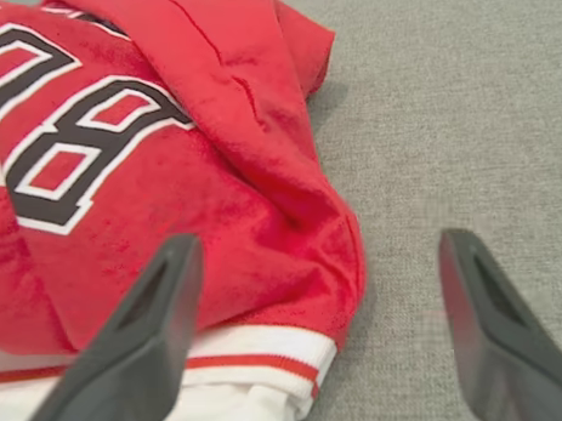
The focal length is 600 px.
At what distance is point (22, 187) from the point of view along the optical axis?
0.529 feet

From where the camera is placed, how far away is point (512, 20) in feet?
0.943

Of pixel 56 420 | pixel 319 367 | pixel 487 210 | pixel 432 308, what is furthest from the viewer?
pixel 487 210

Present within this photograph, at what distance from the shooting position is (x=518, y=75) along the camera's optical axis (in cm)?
24.8

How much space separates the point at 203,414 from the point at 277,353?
0.024 metres

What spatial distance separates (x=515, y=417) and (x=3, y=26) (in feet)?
0.593

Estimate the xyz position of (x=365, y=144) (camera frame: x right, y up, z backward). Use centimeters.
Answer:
(3.3, 2.5, -23.3)

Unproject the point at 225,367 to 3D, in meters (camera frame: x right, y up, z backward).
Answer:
(-0.015, -0.042, -0.161)

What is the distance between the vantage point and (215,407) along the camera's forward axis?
6.07 inches

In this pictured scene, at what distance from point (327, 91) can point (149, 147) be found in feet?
0.389

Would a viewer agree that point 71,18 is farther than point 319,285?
Yes

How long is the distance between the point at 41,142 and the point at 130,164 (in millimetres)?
25

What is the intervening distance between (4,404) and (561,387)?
151 millimetres

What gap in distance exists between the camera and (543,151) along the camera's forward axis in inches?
8.32

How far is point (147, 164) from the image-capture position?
169mm

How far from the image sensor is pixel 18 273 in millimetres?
164

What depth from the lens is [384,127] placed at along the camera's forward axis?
0.781 ft

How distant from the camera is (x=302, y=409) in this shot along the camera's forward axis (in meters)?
0.153

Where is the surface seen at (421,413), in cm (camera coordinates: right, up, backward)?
(3.7, -5.3, -15.5)

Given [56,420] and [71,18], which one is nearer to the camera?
[56,420]

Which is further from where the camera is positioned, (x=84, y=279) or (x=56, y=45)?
(x=56, y=45)

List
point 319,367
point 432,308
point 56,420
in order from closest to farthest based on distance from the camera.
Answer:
1. point 56,420
2. point 319,367
3. point 432,308

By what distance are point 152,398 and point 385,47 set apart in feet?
0.787
